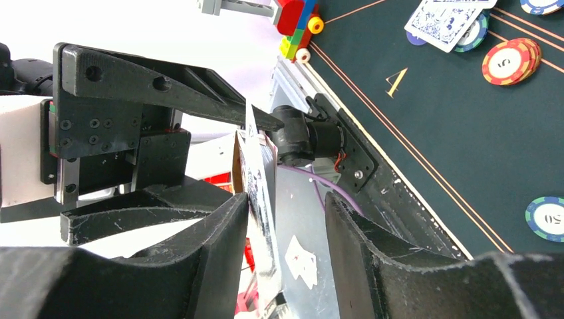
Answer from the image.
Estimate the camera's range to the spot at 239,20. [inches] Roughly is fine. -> Approximately 23 in
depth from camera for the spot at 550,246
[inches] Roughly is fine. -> Approximately 10 in
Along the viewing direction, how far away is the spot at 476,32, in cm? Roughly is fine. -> Approximately 29 cm
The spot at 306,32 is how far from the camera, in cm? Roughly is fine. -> Approximately 54 cm
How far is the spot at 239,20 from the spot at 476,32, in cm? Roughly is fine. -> Approximately 45 cm
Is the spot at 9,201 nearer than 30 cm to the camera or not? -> Yes
